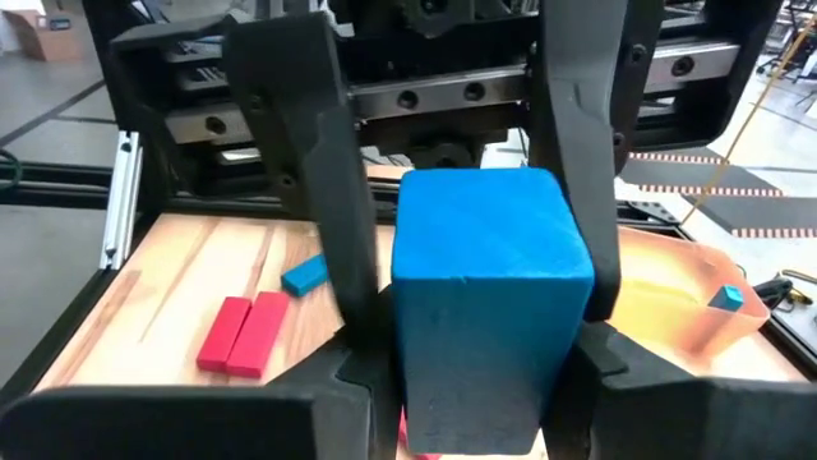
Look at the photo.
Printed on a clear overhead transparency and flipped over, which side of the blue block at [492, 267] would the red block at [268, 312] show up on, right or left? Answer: right
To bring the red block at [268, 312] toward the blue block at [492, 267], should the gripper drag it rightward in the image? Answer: yes
